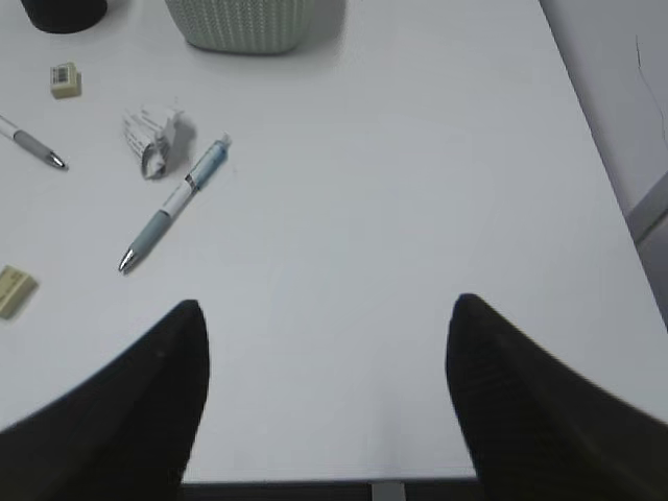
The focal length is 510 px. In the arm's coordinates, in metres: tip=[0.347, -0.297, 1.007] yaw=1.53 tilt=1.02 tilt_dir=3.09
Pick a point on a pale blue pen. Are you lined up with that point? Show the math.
Pale blue pen: at (214, 157)
Spot straight below the gripper: (320, 484)
Error right in the image ~ -0.087 m
Error up in the image ~ 0.247 m
Image right, in the arm's axes = (cos(yaw), sin(yaw)) = (cos(1.53), sin(1.53)) = (0.041, 0.999)
Image up, in the arm's axes = (-sin(yaw), cos(yaw)) = (-0.999, 0.041)
Move = error right * image right + error up * image up = -0.087 * (0.041, 0.999) + 0.247 * (-0.999, 0.041) = (-0.250, -0.077) m
Goal = tip + move = (0.347, -0.297) + (-0.250, -0.077) = (0.097, -0.374) m
Length of the move = sqrt((-0.250)**2 + (-0.077)**2) = 0.262 m
Lined up (within 0.02 m)? 0.262 >= 0.02, so no
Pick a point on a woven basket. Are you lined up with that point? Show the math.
Woven basket: at (246, 26)
Spot straight below the gripper: (320, 484)
Error right in the image ~ -0.065 m
Error up in the image ~ 0.374 m
Image right, in the arm's axes = (cos(yaw), sin(yaw)) = (cos(1.53), sin(1.53)) = (0.041, 0.999)
Image up, in the arm's axes = (-sin(yaw), cos(yaw)) = (-0.999, 0.041)
Move = error right * image right + error up * image up = -0.065 * (0.041, 0.999) + 0.374 * (-0.999, 0.041) = (-0.376, -0.050) m
Goal = tip + move = (0.347, -0.297) + (-0.376, -0.050) = (-0.029, -0.347) m
Length of the move = sqrt((-0.376)**2 + (-0.050)**2) = 0.379 m
Lined up (within 0.02 m)? 0.379 >= 0.02, so no
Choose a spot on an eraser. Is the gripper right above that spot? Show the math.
Eraser: at (66, 86)
Spot straight below the gripper: (320, 484)
Error right in the image ~ -0.224 m
Error up in the image ~ 0.323 m
Image right, in the arm's axes = (cos(yaw), sin(yaw)) = (cos(1.53), sin(1.53)) = (0.041, 0.999)
Image up, in the arm's axes = (-sin(yaw), cos(yaw)) = (-0.999, 0.041)
Move = error right * image right + error up * image up = -0.224 * (0.041, 0.999) + 0.323 * (-0.999, 0.041) = (-0.332, -0.211) m
Goal = tip + move = (0.347, -0.297) + (-0.332, -0.211) = (0.015, -0.508) m
Length of the move = sqrt((-0.332)**2 + (-0.211)**2) = 0.393 m
Lined up (within 0.02 m)? 0.393 >= 0.02, so no
